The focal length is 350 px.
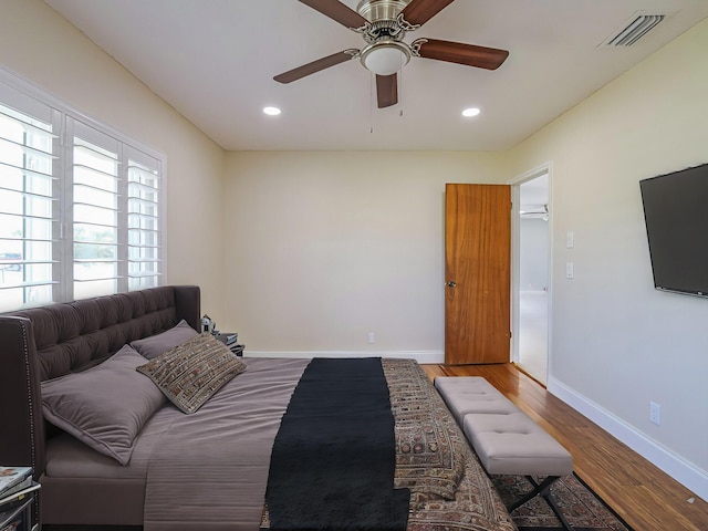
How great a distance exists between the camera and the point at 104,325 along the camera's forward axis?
2045 mm

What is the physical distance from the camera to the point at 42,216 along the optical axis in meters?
1.85

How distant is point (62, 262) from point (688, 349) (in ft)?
12.1

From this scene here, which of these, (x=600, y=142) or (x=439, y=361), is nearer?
(x=600, y=142)

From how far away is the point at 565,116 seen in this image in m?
3.20

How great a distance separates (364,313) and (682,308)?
116 inches

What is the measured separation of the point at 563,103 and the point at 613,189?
0.92 metres

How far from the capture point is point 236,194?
4344mm

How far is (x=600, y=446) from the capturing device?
2.46 metres

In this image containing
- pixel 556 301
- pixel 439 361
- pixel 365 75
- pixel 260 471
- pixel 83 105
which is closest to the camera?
pixel 260 471

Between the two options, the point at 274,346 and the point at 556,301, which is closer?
the point at 556,301

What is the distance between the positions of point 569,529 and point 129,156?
3.45 metres

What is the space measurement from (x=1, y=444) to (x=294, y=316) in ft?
10.0

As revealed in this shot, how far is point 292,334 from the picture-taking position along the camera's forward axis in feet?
14.3

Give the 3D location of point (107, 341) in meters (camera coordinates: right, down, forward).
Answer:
(-1.44, 0.44, 2.02)

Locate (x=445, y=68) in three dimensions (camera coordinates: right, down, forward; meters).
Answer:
(0.64, -1.38, 2.42)

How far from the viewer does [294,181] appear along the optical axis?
4.33 metres

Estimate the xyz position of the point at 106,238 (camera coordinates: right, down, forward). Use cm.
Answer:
(-164, -18, 230)

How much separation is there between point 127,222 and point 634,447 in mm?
3900

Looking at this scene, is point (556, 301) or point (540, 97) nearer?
point (540, 97)

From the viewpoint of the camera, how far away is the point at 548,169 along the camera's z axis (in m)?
3.53

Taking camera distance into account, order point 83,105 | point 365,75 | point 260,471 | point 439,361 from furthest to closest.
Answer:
point 439,361 → point 365,75 → point 83,105 → point 260,471

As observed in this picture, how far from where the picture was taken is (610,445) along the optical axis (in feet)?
8.12
